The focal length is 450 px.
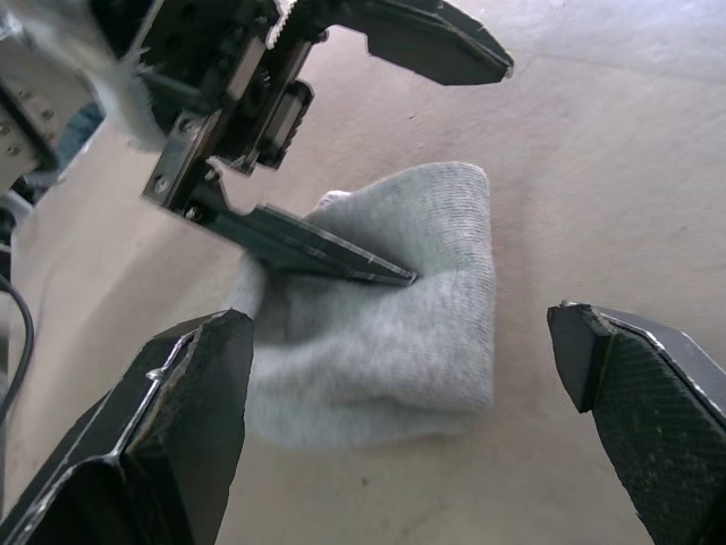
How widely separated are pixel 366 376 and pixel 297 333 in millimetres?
36

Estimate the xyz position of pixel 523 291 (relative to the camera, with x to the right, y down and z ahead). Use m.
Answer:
(0.047, 0.006, 0.130)

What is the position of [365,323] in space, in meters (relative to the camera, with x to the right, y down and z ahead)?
(0.001, 0.016, 0.132)

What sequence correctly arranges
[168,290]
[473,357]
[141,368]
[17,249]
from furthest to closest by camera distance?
[17,249] → [168,290] → [473,357] → [141,368]

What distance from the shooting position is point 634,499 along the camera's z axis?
0.246 ft

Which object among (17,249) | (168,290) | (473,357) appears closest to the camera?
(473,357)

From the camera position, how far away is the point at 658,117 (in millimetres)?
133

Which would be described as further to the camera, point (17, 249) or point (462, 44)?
point (17, 249)

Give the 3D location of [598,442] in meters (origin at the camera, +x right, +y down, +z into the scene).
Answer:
(0.053, 0.039, 0.099)

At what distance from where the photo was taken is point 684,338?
0.238 ft

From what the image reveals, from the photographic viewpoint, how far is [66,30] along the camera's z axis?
0.355 feet

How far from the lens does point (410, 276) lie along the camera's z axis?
0.431 ft

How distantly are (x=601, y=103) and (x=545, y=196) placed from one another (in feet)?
0.124

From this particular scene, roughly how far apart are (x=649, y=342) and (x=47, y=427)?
0.321 m

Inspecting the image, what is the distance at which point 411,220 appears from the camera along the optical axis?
137 mm

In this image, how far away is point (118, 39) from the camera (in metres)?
0.108

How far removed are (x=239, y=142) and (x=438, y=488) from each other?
0.409 feet

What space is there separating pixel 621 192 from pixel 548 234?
0.023 meters

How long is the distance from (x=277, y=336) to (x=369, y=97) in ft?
0.427

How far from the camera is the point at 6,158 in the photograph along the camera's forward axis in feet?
0.611

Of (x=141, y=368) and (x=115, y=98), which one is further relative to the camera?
(x=115, y=98)

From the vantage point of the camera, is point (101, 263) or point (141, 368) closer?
point (141, 368)

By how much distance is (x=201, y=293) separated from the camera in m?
0.225
